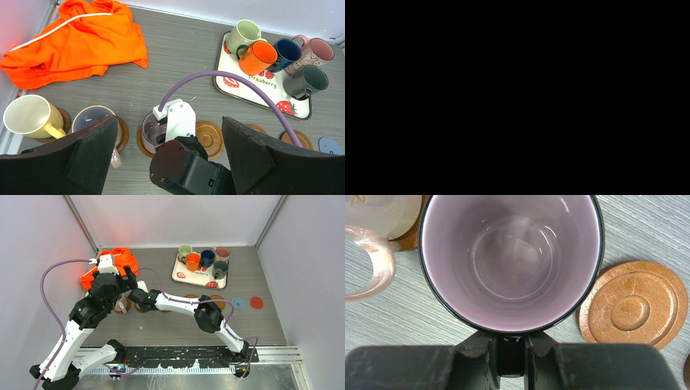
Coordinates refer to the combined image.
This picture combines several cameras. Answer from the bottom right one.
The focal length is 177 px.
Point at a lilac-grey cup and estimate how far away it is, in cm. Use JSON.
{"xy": [511, 260], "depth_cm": 16.9}
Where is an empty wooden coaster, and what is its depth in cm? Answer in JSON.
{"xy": [633, 305], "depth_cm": 18.4}
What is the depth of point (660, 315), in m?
0.182
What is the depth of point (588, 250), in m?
0.091
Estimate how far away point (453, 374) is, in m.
0.042
